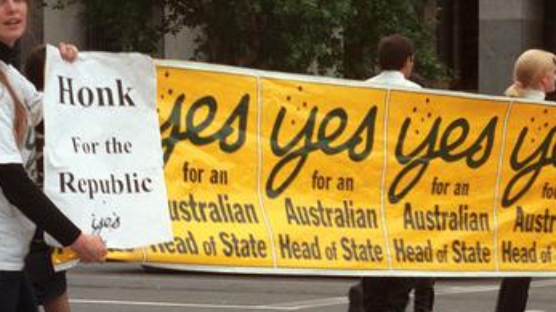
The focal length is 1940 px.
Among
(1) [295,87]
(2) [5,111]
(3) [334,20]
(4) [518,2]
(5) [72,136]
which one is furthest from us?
(4) [518,2]

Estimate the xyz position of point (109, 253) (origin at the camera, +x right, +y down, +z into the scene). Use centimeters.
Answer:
(-71, 41, 824)

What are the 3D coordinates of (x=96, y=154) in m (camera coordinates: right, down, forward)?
(-0.76, -0.01, 8.20)

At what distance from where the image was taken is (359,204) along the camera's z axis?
401 inches

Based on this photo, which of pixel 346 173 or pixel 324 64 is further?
pixel 324 64

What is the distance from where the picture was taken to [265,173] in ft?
32.1

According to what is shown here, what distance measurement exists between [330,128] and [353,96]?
0.76 ft

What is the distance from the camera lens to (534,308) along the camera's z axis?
1649 centimetres

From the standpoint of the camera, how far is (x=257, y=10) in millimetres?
29971

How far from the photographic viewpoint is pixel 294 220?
32.3 ft

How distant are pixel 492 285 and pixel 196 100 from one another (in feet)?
35.0

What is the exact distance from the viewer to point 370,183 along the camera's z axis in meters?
10.2

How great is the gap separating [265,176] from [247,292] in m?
9.26

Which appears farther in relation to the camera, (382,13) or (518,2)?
(518,2)

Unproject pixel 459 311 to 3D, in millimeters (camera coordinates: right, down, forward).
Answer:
(1525, 1310, 16347)

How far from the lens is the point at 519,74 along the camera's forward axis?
11.5 metres

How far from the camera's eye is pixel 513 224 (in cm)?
1060

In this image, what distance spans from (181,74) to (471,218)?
2.06m

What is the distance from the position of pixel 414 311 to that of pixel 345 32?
1842cm

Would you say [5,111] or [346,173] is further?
[346,173]

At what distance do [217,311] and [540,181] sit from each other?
609cm

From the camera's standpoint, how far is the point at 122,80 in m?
8.54

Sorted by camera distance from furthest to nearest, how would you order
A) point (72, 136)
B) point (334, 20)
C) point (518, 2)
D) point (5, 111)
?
point (518, 2), point (334, 20), point (72, 136), point (5, 111)
